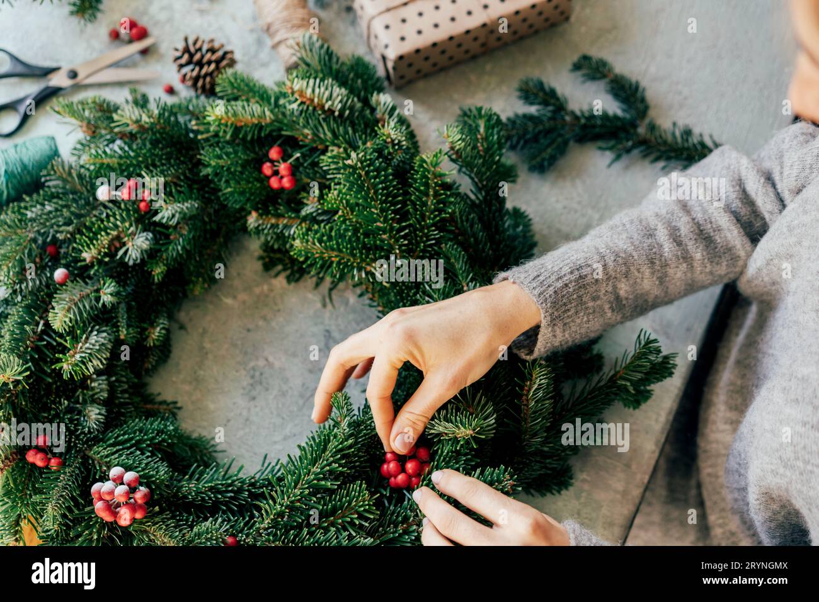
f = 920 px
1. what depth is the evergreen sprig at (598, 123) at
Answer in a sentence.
Seen from the camera, the evergreen sprig at (598, 123) lies at a depth of 33 inches.
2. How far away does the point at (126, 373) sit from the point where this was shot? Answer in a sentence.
In this image, the depth of the point at (126, 373) is roughly 29 inches.
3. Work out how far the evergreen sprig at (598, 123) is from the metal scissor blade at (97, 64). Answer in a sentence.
A string stretched from the evergreen sprig at (598, 123) to the metal scissor blade at (97, 64) would measure 18 inches.
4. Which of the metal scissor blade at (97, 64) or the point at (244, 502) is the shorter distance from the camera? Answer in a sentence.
Comparing the metal scissor blade at (97, 64) and the point at (244, 502), the smaller distance from the camera belongs to the point at (244, 502).
